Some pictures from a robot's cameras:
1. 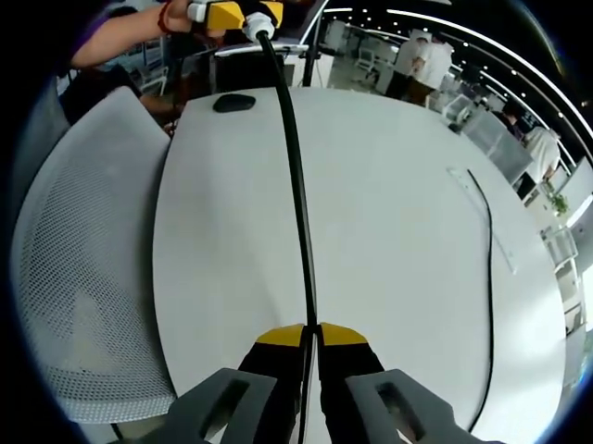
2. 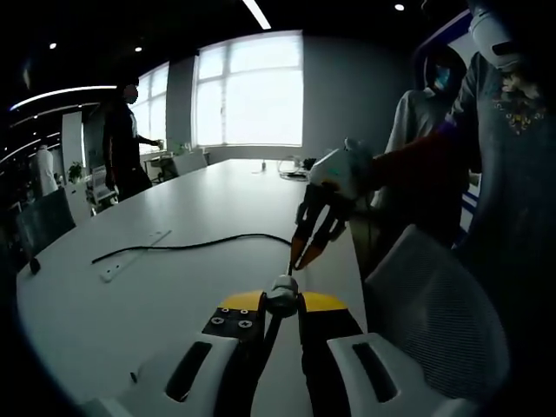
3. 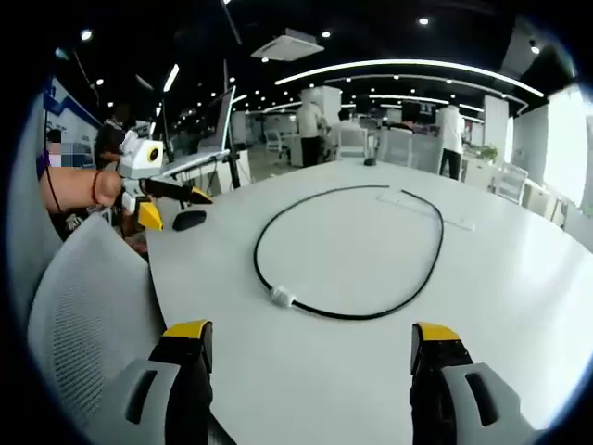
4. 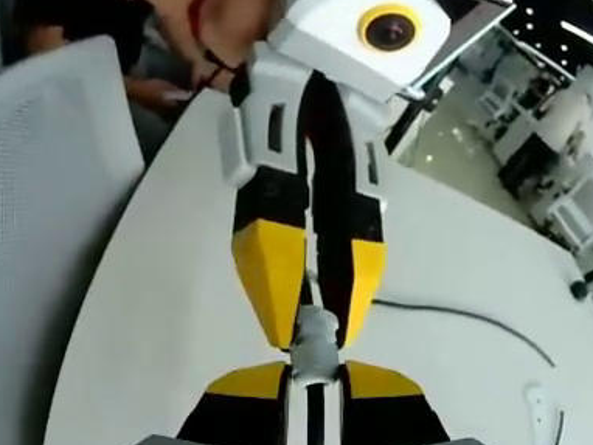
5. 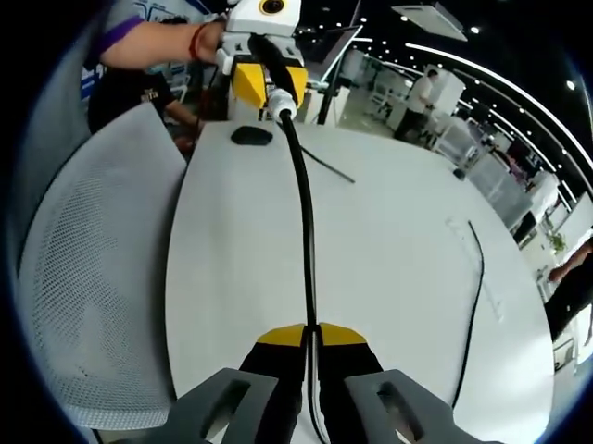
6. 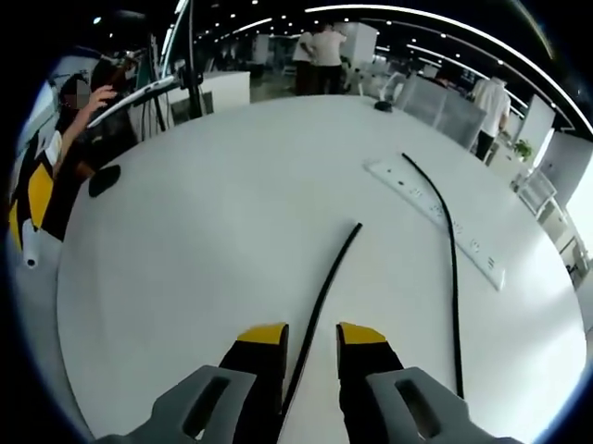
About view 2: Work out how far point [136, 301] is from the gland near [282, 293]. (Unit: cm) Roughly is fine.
36 cm

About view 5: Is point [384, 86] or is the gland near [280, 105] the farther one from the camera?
point [384, 86]

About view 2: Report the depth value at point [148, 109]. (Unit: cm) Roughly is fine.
278 cm

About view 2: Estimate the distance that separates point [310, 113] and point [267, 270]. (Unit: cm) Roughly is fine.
223 cm

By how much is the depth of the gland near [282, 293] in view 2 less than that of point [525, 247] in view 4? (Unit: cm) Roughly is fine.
56 cm

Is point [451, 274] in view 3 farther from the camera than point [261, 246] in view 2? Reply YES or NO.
NO

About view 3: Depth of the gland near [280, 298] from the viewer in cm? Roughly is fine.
24 cm

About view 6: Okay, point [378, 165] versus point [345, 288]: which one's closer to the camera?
point [345, 288]

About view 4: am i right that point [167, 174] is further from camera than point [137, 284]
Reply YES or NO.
YES

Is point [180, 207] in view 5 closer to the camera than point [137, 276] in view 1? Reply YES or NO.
NO

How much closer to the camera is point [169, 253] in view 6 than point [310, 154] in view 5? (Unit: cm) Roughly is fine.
26 cm

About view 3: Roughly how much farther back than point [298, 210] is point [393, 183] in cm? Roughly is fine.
19 cm

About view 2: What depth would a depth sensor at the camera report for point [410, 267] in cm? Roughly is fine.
25 cm

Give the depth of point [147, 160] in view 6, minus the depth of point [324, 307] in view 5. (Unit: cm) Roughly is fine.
8 cm

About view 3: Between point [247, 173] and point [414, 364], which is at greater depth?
point [247, 173]

